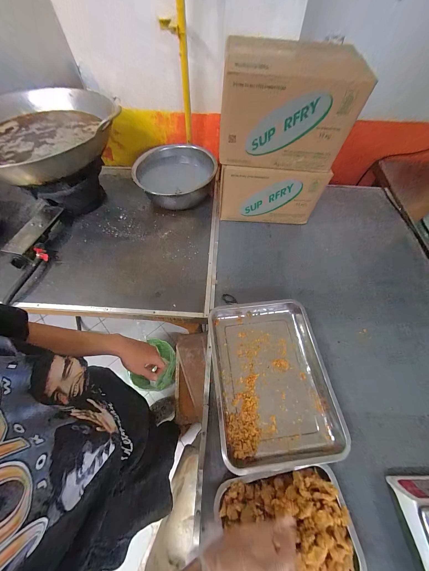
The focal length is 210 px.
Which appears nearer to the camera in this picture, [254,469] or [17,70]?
[254,469]

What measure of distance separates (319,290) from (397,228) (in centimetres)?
50.1

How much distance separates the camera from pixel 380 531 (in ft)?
1.443

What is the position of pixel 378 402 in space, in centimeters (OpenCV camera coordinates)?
(43.8, 31.3, 57.1)

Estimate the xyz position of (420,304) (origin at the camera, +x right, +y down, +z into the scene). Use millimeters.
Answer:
(704, 64, 731)

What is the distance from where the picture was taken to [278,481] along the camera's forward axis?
1.472 feet

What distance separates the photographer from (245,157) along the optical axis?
670mm

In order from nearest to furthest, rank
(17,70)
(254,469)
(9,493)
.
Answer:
1. (9,493)
2. (254,469)
3. (17,70)

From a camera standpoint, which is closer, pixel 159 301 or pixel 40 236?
pixel 159 301

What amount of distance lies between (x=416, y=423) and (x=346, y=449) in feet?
0.738

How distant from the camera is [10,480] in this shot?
0.563 feet

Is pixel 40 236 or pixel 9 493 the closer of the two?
pixel 9 493

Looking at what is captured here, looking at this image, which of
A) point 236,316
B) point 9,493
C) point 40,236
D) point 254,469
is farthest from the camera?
point 40,236

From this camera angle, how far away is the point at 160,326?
146.4 centimetres

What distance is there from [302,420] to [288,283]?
407 millimetres

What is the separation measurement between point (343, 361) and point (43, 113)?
1403mm

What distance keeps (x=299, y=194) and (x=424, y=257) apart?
22.05 inches

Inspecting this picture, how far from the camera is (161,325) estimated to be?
4.813 feet

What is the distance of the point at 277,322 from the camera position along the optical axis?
66.3 cm

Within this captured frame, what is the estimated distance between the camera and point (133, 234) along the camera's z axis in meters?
0.857

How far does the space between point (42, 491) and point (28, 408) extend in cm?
8.1

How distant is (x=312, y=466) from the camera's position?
473 mm

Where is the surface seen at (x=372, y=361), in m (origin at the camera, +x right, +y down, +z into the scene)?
(0.456, 0.221, 0.617)
